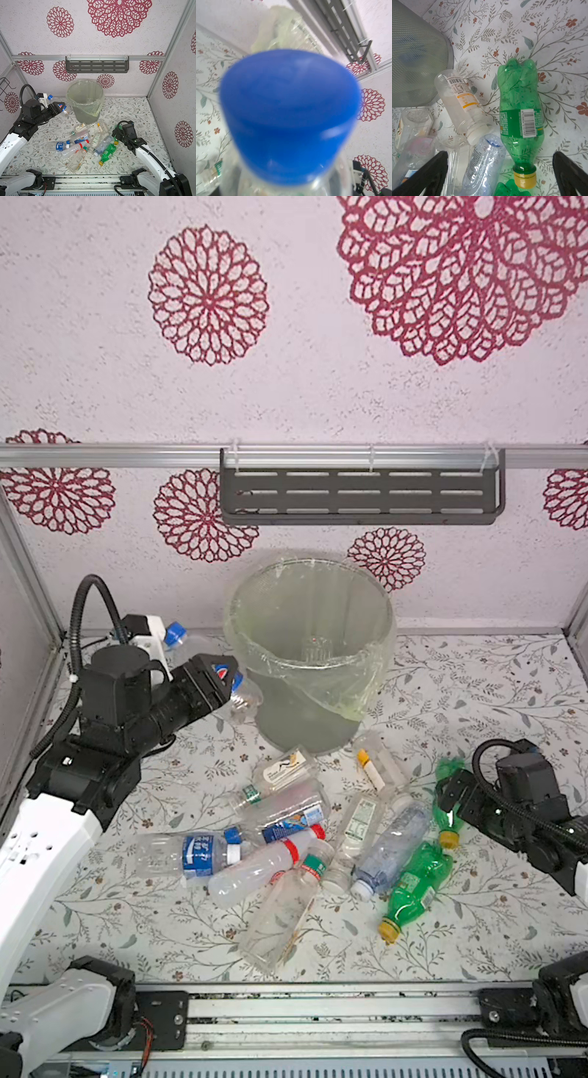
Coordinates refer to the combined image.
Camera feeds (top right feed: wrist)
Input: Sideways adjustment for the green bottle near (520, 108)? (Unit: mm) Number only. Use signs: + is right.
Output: 25
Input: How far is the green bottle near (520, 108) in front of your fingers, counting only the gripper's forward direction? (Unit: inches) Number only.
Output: 2.1
